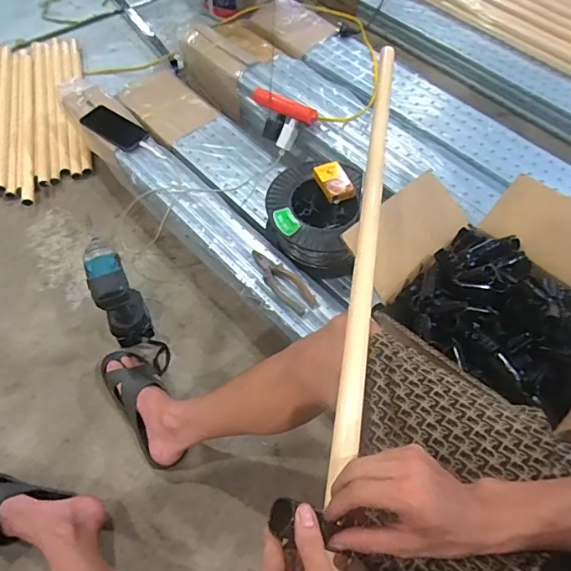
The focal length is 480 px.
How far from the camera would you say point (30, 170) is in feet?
3.928

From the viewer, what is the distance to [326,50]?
137.1 centimetres

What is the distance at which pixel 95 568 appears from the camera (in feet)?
2.101

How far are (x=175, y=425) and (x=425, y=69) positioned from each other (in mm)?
1286

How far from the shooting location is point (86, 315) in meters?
1.029

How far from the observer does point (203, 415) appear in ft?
2.460

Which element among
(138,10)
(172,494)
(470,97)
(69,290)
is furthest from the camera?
(138,10)

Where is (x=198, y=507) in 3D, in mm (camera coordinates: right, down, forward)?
(-154, 392, 839)

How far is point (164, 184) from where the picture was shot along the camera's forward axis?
1021 millimetres

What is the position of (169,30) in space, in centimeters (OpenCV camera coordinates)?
(-36.9, -81.0, 151.1)

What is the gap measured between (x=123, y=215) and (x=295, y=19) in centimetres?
82.2

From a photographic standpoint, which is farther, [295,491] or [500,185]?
[500,185]

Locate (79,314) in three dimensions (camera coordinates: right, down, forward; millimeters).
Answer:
(-446, 63, 1031)

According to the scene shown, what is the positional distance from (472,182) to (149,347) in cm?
84.5

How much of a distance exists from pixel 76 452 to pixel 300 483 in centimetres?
41.4

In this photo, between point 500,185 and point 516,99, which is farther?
point 516,99

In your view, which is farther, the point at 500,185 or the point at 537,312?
the point at 500,185

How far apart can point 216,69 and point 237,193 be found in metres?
0.354

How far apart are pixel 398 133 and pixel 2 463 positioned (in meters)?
1.135

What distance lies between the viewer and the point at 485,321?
2.553ft

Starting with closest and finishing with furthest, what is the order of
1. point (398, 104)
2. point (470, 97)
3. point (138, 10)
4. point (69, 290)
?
1. point (69, 290)
2. point (398, 104)
3. point (470, 97)
4. point (138, 10)

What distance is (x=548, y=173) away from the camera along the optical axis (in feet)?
3.880

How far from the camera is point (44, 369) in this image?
3.168ft
